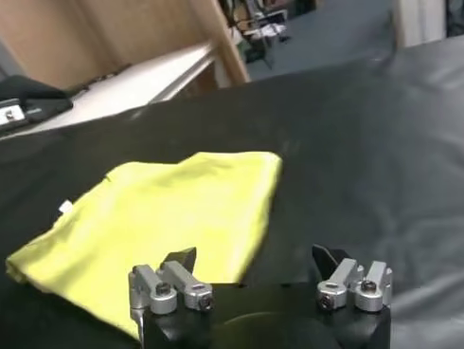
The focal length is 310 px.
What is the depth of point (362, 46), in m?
2.75
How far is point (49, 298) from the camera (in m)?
0.34
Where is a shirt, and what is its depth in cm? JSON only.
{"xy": [173, 213], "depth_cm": 32.8}
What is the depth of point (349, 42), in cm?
294.9
